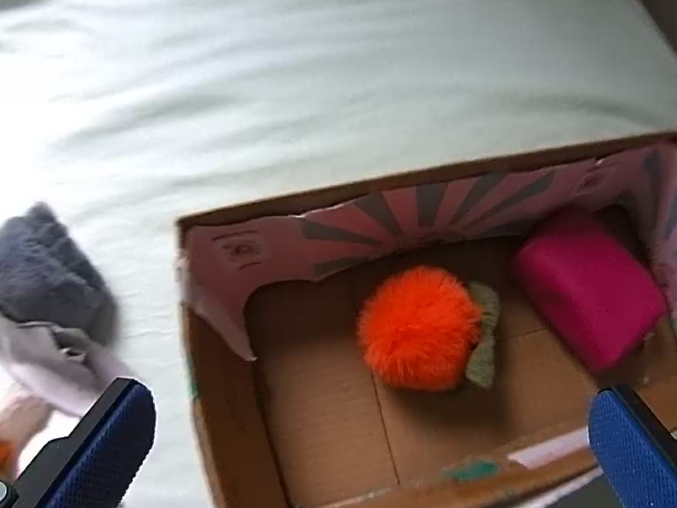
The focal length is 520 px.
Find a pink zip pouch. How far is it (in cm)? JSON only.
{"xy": [587, 291], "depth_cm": 26.9}
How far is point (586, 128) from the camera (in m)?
0.357
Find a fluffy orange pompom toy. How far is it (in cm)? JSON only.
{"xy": [416, 330], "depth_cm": 25.3}
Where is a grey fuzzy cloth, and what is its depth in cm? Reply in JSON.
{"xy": [45, 271], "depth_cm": 25.2}
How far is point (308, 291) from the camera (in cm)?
28.6
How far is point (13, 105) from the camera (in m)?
0.341
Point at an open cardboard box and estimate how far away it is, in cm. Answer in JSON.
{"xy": [239, 446], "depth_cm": 21.9}
